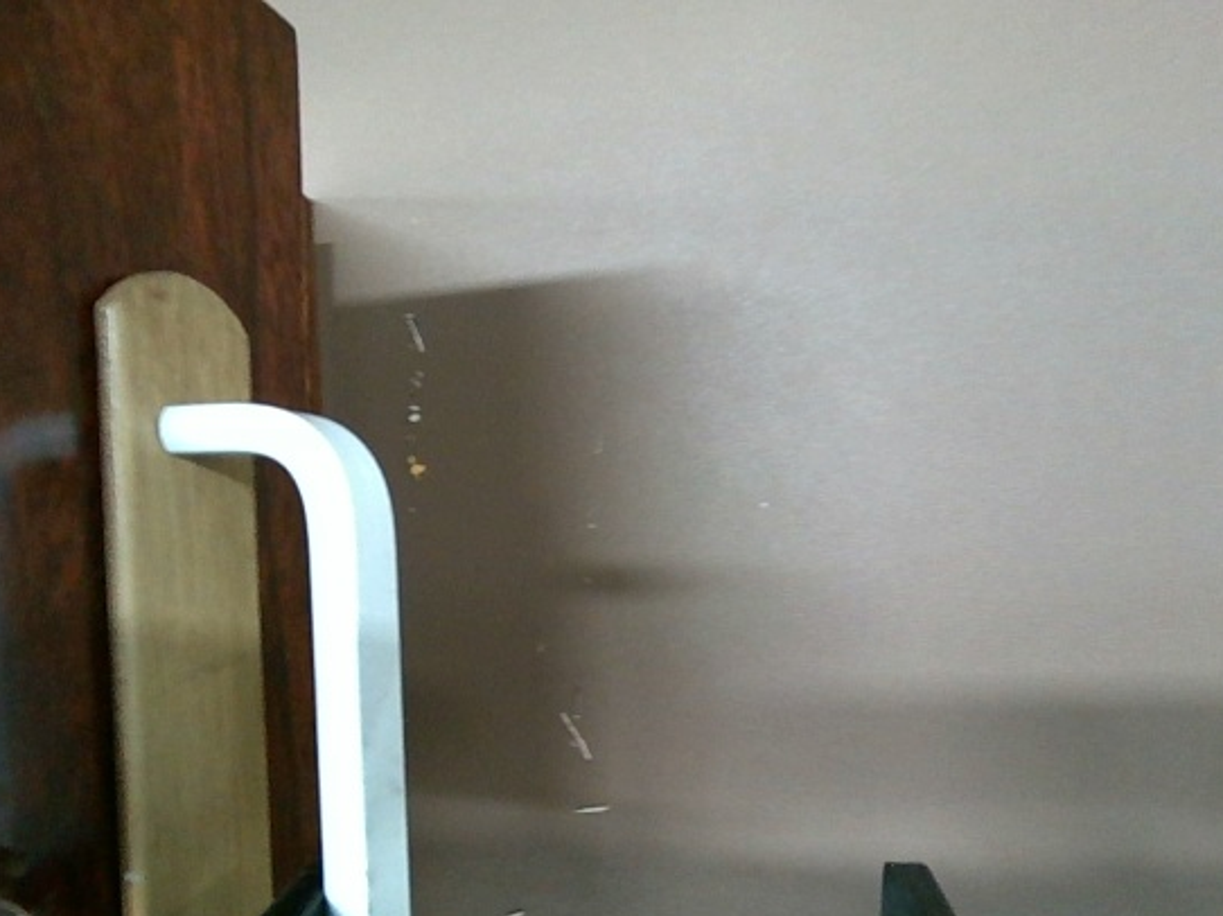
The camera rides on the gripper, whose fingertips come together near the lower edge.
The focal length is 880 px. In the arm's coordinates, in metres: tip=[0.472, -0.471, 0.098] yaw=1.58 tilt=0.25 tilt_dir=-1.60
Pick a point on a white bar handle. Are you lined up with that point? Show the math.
White bar handle: at (337, 474)
Going straight down, the gripper lands at: (736, 725)
Gap right in the image ≈ -0.032 m
Gap up in the image ≈ 0.077 m
Image right, in the arm's axes = (cos(yaw), sin(yaw)) = (cos(1.58), sin(1.58)) = (-0.009, 1.000)
Image up, in the arm's axes = (-sin(yaw), cos(yaw)) = (-1.000, -0.009)
Move = gap right × image right + gap up × image up = -0.032 × (-0.009, 1.000) + 0.077 × (-1.000, -0.009) = (-0.077, -0.033) m
Target = tip + move = (0.472, -0.471) + (-0.077, -0.033) = (0.395, -0.504) m
Length of the move = √((-0.077)² + (-0.033)²) = 0.084 m
Lined up (within 0.02 m)? 0.084 ≥ 0.02, so no
